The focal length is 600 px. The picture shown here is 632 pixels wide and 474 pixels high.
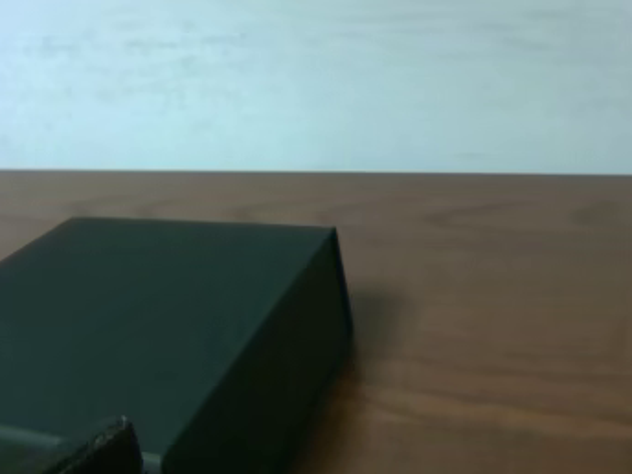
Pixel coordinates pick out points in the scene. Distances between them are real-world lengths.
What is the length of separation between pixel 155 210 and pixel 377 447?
0.405 meters

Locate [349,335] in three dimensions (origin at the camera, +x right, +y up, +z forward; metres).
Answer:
(0.024, -0.065, 0.395)

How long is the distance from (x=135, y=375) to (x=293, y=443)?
0.095 metres

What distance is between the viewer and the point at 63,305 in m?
0.340

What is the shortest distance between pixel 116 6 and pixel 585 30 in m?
0.504

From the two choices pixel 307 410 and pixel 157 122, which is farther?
pixel 157 122

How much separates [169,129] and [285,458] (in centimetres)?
52.3

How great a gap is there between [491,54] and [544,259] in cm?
23.1

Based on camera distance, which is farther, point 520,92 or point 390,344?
point 520,92

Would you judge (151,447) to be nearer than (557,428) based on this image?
Yes

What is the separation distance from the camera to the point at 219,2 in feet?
2.145

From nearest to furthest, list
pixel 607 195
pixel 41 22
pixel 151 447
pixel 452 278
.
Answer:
pixel 151 447, pixel 452 278, pixel 607 195, pixel 41 22

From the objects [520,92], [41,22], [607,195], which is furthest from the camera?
[41,22]

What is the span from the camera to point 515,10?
1.770ft

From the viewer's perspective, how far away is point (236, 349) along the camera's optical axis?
0.282m

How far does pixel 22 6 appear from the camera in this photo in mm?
755

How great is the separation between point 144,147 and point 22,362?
1.694 ft

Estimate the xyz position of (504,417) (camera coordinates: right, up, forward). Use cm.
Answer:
(10.4, -10.0, 31.6)

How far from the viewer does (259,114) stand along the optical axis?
2.284 ft

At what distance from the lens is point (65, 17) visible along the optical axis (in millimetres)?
740

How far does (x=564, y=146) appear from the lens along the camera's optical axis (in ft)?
1.883

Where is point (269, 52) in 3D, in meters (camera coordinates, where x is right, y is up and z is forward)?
(-0.047, 0.198, 0.658)

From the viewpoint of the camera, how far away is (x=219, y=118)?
720 mm
